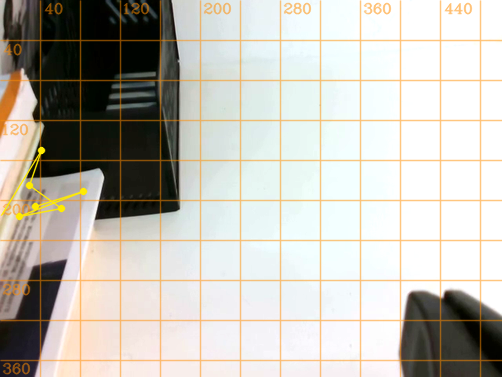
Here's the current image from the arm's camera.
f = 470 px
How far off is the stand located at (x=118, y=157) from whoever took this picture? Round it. Looks like 13 inches.
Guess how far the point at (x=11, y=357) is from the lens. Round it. Maybe 9 inches.
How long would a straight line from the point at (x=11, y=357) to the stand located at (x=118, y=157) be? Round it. About 6 inches.
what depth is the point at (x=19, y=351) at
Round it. The point at (x=19, y=351) sits about 9 inches away.
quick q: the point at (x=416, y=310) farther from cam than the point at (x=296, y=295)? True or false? False
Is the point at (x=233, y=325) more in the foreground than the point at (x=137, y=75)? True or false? True
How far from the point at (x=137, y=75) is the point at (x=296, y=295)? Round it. Looks like 14 inches.
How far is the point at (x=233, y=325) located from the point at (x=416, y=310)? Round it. Roughly 8 inches.
